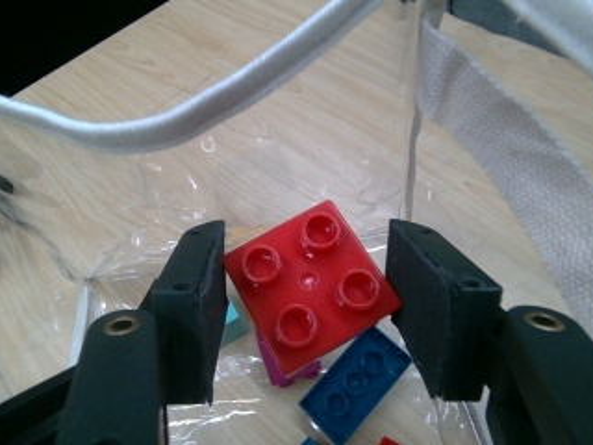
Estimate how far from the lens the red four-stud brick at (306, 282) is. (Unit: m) 0.095 m.
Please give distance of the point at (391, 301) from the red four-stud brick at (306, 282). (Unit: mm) Looks like 20 mm.
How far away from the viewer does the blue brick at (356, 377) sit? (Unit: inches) Depth: 9.1 in.
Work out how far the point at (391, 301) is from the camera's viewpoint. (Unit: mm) Its depth is about 93 mm.
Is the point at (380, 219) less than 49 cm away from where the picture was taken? Yes
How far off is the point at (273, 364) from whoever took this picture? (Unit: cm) About 24.1 cm from the camera.
